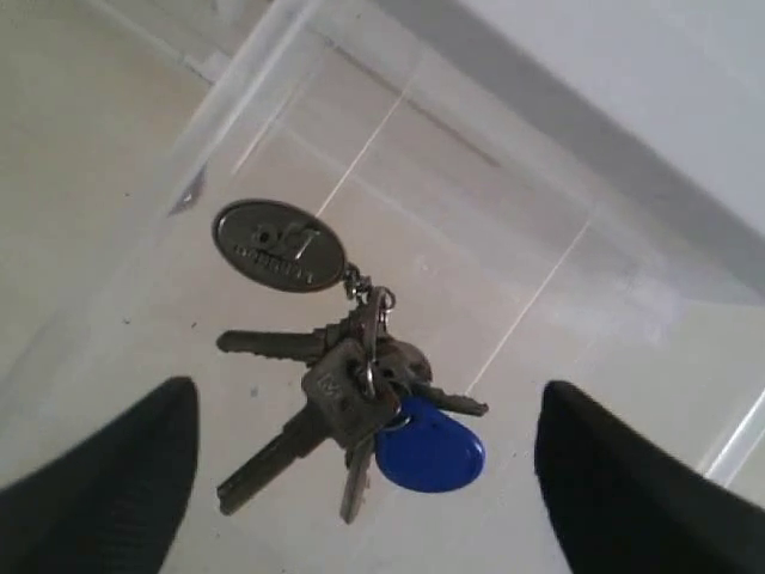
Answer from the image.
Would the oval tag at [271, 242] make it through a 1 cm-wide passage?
no

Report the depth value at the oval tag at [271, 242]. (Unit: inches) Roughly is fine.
6 in

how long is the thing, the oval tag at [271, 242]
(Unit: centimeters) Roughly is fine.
4 cm

